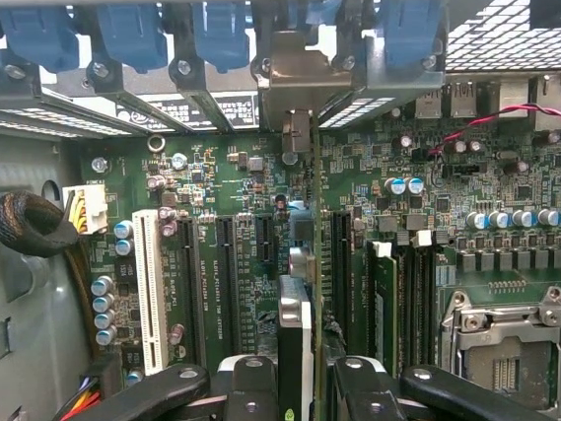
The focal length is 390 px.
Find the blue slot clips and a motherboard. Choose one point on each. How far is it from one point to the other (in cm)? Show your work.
Blue slot clips: at (218, 30), depth ~ 8.4 cm
Motherboard: at (228, 198), depth ~ 20.8 cm
Gap across the image ~ 3.5 cm
Depth gap = 20.8 - 8.4 = 12.4 cm
Straight-line distance = sqrt(gap across the image**2 + depth gap**2) = sqrt(3.5**2 + 12.4**2) = 12.9 cm
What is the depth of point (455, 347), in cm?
21.7
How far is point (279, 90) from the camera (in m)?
0.10
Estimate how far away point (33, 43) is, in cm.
8.3
